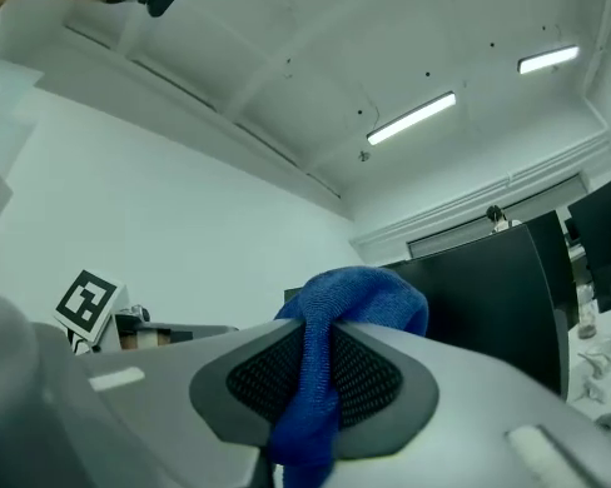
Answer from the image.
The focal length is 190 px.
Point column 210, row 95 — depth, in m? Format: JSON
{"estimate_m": 1.88}

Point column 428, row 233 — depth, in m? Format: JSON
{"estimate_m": 2.85}

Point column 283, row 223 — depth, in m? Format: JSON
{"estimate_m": 2.20}

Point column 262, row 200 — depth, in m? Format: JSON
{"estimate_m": 2.05}

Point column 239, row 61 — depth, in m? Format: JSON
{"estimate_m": 1.53}

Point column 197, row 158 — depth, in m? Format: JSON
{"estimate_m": 1.55}

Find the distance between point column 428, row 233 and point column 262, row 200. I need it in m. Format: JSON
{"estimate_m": 2.73}

